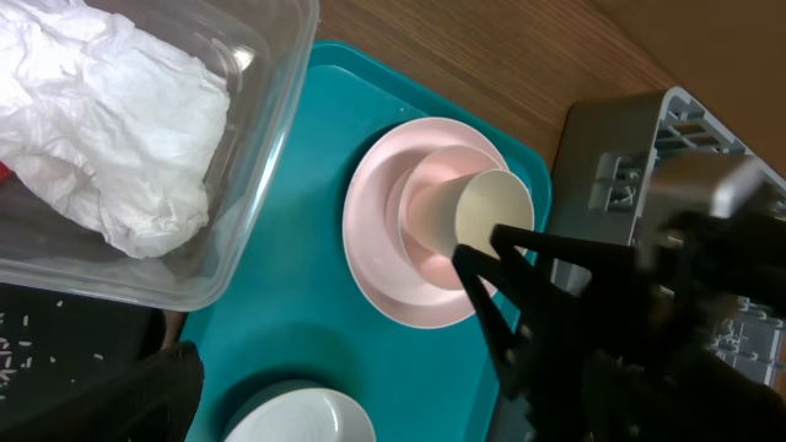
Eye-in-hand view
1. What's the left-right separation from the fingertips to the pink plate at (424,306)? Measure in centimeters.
From here, 2.7 cm right.
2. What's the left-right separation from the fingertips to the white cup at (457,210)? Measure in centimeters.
From here, 4.3 cm right.
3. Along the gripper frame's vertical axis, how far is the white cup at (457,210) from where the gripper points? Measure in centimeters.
It's 4.1 cm down in the gripper's frame.
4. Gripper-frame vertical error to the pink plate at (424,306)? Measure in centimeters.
Shift 15.8 cm down.
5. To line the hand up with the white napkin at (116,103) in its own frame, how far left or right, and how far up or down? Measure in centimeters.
Go 15.9 cm left and 3.4 cm up.
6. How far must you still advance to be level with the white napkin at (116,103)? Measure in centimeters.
Approx. 16.2 cm.
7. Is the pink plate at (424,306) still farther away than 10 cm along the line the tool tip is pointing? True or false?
true
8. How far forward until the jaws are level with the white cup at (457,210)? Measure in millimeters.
About 179 mm along the axis.
